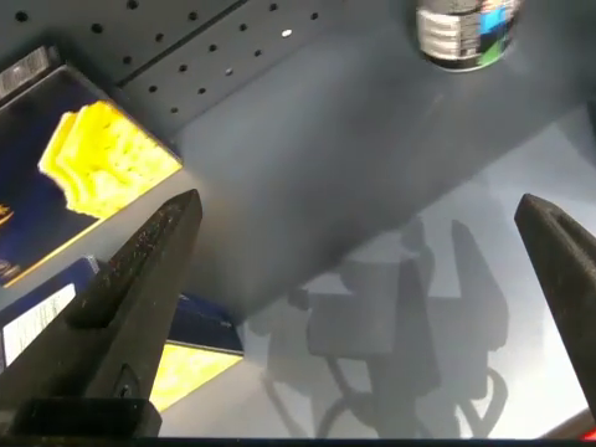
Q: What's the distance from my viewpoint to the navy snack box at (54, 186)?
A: 0.244 m
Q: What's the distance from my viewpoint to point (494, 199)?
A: 0.204 m
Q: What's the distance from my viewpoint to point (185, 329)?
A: 0.184 m
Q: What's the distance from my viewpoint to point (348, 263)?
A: 0.213 m
